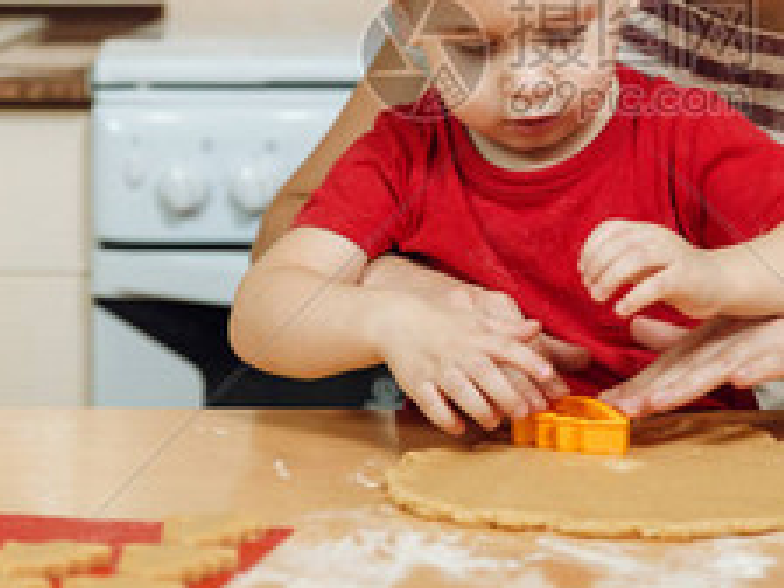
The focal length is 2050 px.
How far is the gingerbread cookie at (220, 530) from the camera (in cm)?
90.3
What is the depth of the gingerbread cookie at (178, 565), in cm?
85.3
